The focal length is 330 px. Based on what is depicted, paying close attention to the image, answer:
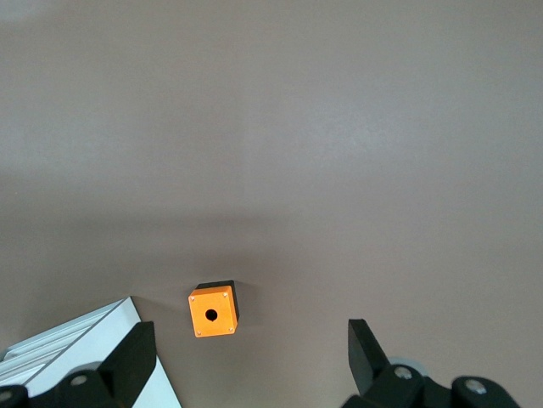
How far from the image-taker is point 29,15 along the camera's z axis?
0.595 metres

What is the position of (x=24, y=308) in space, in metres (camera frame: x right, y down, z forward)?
(-0.513, 0.213, 0.669)

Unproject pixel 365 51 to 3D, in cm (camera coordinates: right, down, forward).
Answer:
(16.1, -26.9, 57.1)

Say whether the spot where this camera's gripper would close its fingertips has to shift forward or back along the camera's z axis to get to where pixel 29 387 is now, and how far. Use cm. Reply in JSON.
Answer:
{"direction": "forward", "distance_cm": 22.4}

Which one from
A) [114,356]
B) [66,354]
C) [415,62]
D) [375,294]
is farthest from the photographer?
[375,294]

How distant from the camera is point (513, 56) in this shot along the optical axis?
559 mm

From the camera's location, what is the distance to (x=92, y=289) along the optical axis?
65.6 centimetres

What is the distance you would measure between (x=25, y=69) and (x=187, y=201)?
388 millimetres

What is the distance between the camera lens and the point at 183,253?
63.7cm

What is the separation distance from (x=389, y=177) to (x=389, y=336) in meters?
0.308

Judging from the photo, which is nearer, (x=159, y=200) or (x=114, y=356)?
(x=114, y=356)

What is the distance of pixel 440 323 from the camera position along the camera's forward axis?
627 millimetres

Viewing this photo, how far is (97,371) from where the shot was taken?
0.377ft

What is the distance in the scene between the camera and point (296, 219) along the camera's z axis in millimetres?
616

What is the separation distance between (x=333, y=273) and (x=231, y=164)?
0.281 m

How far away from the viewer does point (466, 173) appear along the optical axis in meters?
0.588

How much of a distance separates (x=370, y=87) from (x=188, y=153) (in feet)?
1.146

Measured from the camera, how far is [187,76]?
1.947ft

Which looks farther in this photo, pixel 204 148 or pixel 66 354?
pixel 204 148

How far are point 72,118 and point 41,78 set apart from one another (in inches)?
3.62

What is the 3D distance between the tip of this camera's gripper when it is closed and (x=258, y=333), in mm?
524

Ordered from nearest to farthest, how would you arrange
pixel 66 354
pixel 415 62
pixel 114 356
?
pixel 114 356
pixel 66 354
pixel 415 62

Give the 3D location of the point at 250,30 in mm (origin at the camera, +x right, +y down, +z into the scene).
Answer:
(-40, -309, 577)

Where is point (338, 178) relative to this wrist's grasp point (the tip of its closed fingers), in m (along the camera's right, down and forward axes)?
(0.131, -0.110, 0.439)

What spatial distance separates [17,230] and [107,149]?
25.3 cm

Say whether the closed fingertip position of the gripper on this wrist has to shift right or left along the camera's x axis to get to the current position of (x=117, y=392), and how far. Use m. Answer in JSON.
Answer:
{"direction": "left", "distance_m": 0.045}
